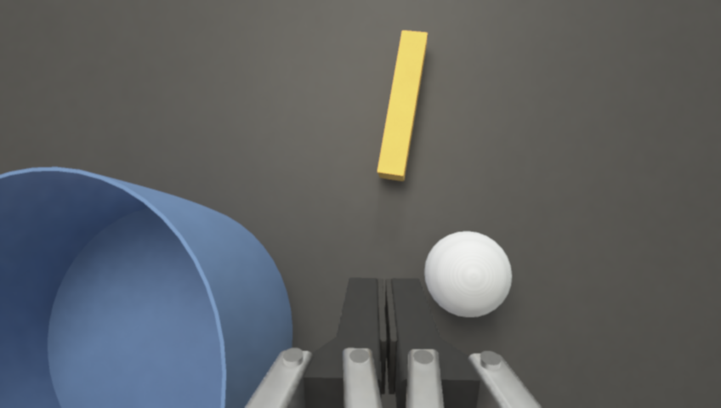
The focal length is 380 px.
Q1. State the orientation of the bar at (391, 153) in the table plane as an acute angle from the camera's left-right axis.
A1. 80°.

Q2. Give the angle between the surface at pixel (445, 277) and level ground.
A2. 36°.

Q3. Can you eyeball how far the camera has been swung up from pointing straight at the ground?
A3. 11°.

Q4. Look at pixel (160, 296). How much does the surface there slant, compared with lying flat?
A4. 0°.

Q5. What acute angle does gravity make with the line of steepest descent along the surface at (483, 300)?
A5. 54°.

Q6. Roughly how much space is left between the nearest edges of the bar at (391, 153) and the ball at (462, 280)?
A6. 3.8 cm.

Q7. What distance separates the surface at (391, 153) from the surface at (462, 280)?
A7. 7.4 cm.

